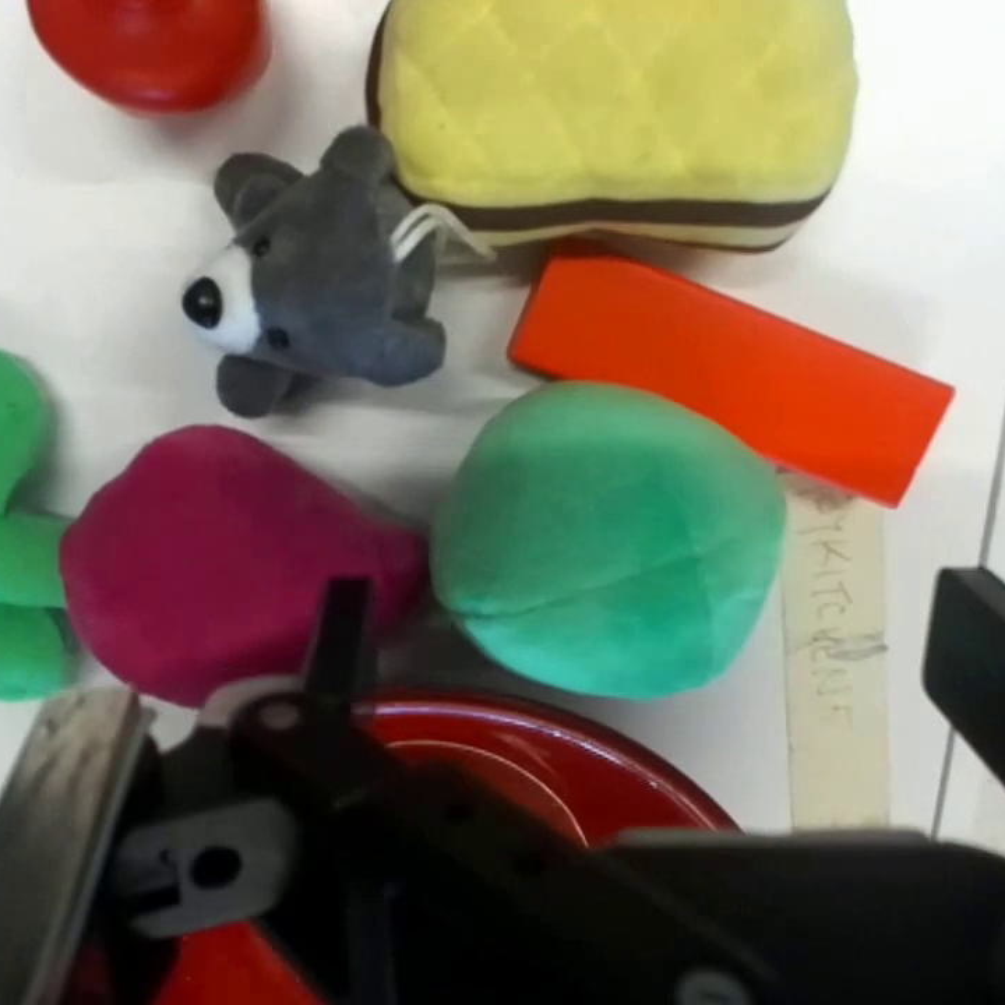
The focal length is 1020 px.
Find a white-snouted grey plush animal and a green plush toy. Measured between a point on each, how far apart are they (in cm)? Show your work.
White-snouted grey plush animal: at (335, 285), depth ≈ 17.5 cm
Green plush toy: at (606, 546), depth ≈ 17.5 cm
Difference in the image plane ≈ 6.4 cm
Depth difference = 17.5 − 17.5 = 0.0 cm
Straight-line distance = √(difference in the image plane² + depth difference²) = √(6.4² + 0.0²) = 6.4 cm
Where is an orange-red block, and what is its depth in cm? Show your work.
Location: (739, 371)
Opposite edges: (530, 294), (929, 447)
Size in pixels = √((929 − 530)² + (447 − 294)²) = 427 px
Physical size ≈ 9.1 cm
Distance from the camera = focal length × physical size ÷ size in pixels = 1020 × 9.1 ÷ 427 = 21.7 cm
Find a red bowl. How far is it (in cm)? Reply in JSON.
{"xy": [606, 782], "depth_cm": 21.8}
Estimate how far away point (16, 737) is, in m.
0.25
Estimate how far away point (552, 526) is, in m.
0.18
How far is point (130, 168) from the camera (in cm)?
22.0
